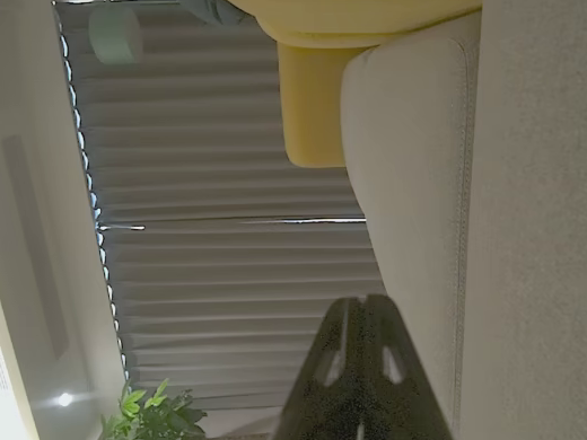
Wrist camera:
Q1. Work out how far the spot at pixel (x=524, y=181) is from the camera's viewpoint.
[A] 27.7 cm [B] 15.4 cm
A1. A

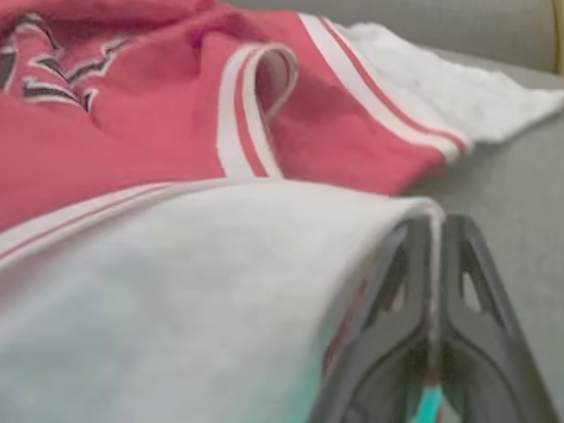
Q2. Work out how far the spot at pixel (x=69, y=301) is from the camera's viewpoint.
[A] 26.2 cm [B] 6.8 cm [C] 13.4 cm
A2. C

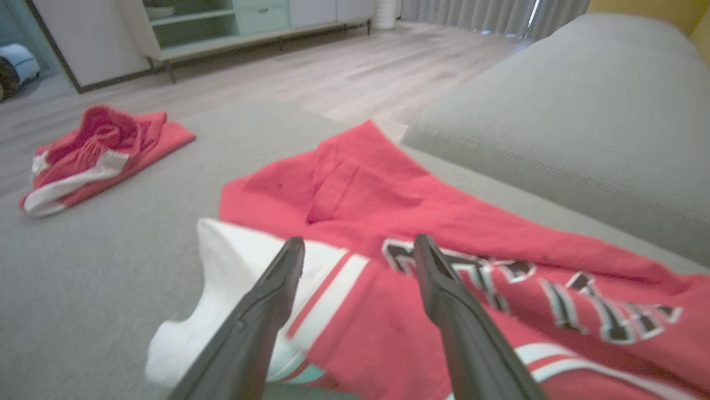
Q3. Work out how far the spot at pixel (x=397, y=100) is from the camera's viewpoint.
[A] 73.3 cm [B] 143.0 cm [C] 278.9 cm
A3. B

